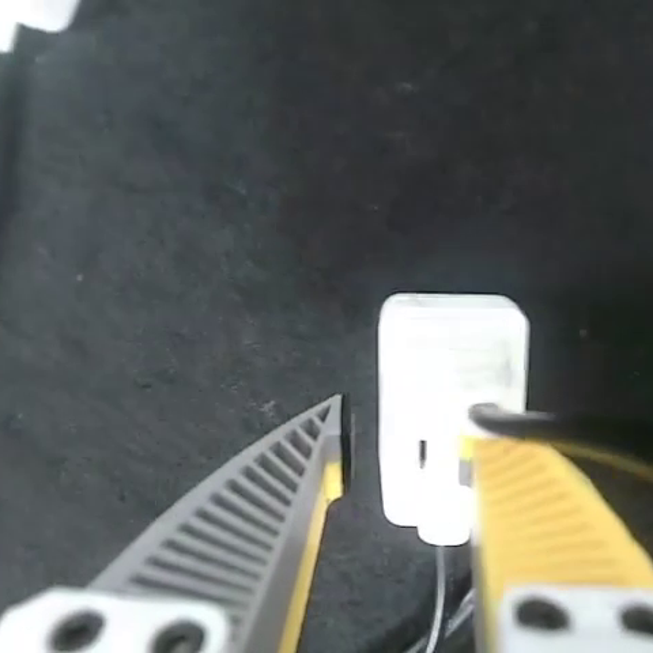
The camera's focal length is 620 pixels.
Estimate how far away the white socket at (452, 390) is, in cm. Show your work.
Actual size: about 4.6 cm
Endpoints: (449, 545), (454, 294)
Size in the image = sqrt((454 - 449)^2 + (545 - 294)^2) = 251 px
Distance = focal length * actual size / size in the image = 620 * 4.6 / 251 = 11.4 cm
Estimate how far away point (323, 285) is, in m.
0.115
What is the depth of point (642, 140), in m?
0.105
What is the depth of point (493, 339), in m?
0.103
